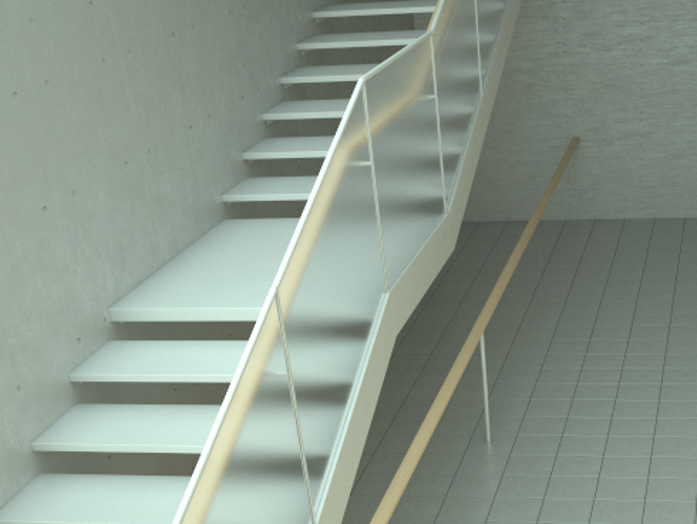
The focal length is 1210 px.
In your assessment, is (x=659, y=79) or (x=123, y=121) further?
(x=659, y=79)

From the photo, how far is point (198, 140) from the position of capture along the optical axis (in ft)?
27.1

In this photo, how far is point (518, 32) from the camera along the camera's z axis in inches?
532

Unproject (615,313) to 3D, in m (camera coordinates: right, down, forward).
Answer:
(2.33, 0.41, 10.81)

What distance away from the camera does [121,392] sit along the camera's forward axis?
6.97 metres

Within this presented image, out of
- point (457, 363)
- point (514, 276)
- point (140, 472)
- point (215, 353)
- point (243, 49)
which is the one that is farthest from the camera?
point (514, 276)

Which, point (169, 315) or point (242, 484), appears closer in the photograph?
point (242, 484)

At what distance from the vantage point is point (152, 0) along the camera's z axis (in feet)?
25.5

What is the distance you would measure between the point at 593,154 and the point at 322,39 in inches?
172

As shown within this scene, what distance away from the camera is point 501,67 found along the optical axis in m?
9.74

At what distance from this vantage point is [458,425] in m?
8.86

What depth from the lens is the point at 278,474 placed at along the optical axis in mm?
4814

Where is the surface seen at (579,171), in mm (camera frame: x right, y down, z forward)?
(2491, -954, 13704)

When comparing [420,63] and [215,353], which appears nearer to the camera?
[215,353]

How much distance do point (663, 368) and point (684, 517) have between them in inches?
98.3

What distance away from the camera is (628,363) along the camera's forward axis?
965 centimetres

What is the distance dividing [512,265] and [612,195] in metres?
4.56

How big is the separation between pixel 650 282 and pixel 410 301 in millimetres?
5273

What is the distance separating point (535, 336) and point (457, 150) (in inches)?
106

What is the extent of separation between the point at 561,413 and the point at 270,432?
4502 millimetres

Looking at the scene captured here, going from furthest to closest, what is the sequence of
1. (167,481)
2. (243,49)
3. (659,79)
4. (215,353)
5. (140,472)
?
(659,79) > (243,49) > (140,472) > (215,353) > (167,481)

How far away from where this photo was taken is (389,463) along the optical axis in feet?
27.4

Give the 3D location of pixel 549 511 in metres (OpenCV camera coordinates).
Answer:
(1.23, 1.49, 7.41)
